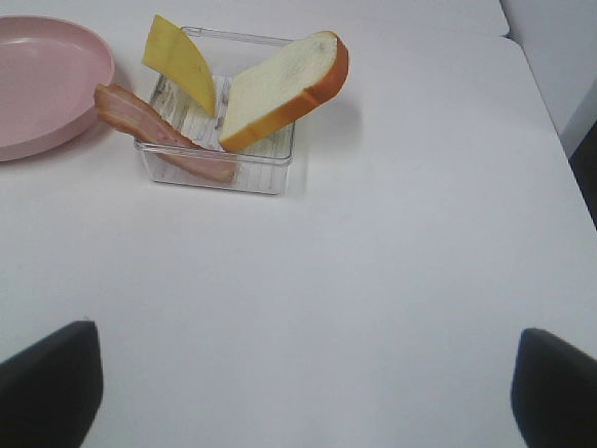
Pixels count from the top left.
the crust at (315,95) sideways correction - 1.0 cm right
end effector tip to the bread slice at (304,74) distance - 36.3 cm
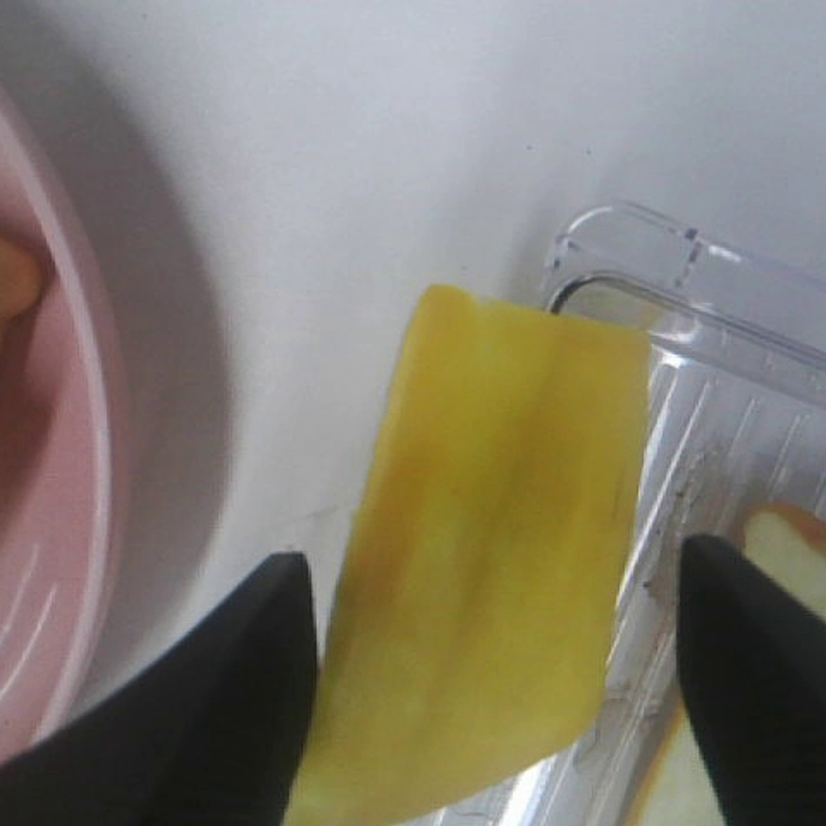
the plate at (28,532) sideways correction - 8.7 cm left
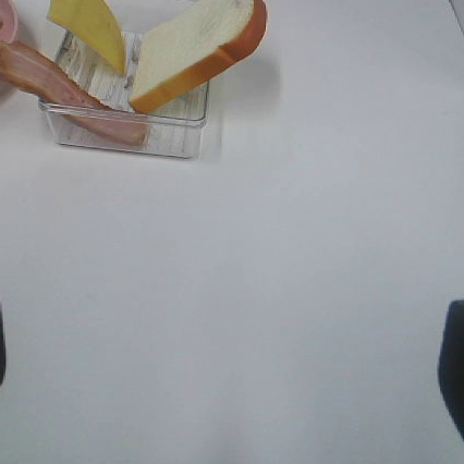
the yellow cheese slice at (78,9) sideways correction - 12.4 cm left
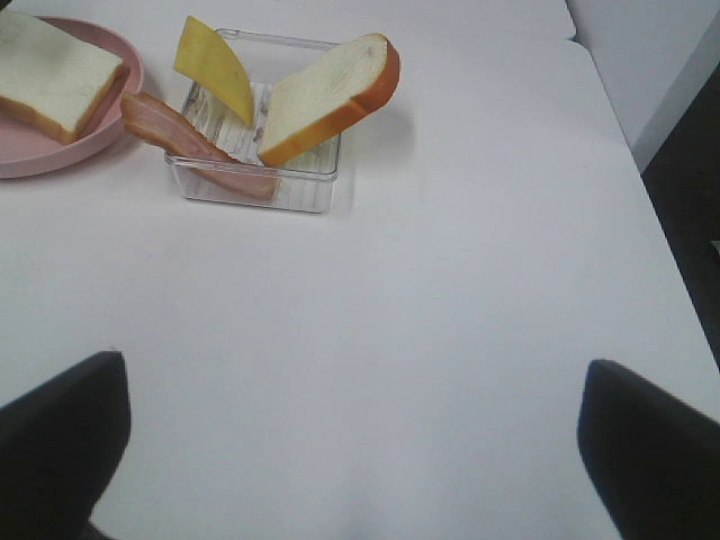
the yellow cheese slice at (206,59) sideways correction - 12.4 cm left
